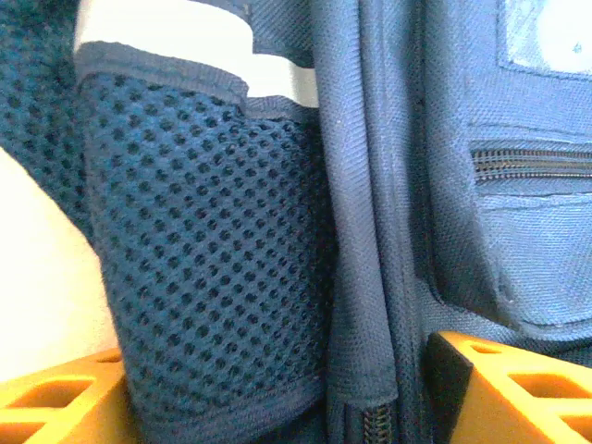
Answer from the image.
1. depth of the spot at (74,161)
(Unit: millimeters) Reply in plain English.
Depth: 87mm.
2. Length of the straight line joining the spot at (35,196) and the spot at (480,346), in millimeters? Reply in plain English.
~113mm
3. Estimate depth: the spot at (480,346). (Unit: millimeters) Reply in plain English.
Depth: 80mm.
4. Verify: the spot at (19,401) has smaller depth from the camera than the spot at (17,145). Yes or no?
Yes
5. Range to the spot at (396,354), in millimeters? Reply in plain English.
Depth: 84mm.
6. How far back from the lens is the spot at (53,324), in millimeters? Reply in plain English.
91mm from the camera.
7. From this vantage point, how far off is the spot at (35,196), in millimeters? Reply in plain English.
90mm.
